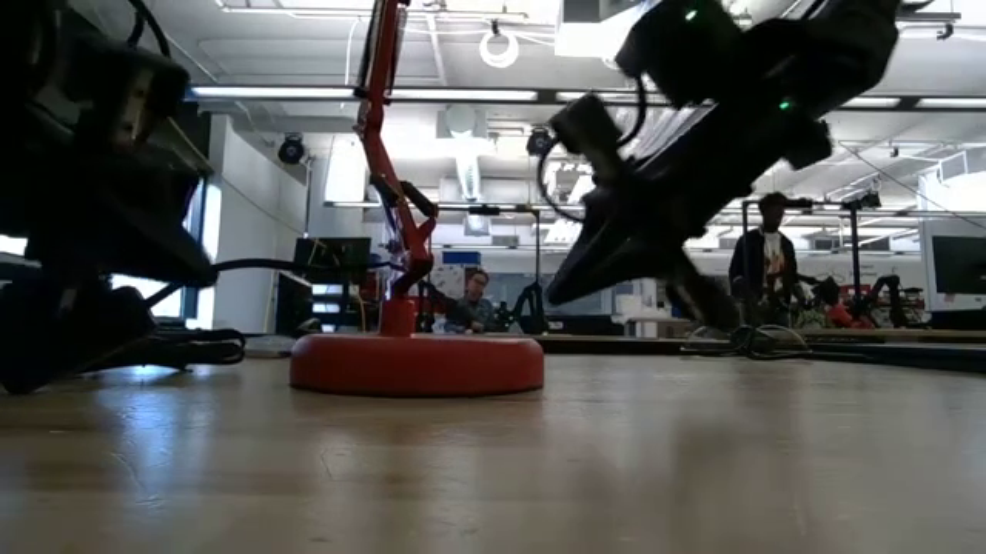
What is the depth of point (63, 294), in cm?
29.4
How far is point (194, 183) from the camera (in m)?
0.348
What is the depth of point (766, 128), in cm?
31.8
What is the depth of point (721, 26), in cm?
32.6
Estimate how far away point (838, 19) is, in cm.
31.9
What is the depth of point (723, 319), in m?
0.326
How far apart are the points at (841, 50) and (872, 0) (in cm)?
6.9
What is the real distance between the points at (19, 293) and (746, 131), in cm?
43.8
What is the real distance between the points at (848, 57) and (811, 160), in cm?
6.5
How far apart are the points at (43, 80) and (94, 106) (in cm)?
12.6
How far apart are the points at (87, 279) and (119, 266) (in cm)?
8.3
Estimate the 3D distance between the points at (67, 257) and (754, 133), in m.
0.396
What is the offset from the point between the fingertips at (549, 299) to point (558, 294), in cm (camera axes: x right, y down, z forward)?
0.5, -0.3, -0.7
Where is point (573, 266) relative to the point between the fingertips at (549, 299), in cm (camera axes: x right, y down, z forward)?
1.4, -2.1, -1.3
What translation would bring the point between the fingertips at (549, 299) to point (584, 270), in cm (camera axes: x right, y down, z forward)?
2.1, -1.9, -1.4
